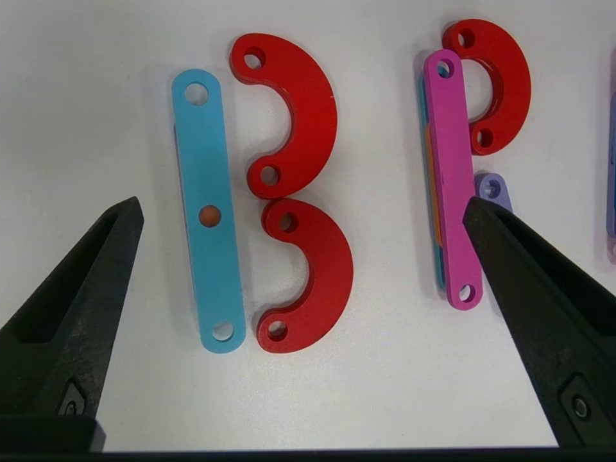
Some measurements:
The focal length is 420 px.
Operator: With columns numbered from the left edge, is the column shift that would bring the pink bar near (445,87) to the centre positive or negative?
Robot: Negative
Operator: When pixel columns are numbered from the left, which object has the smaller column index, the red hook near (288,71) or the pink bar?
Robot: The red hook
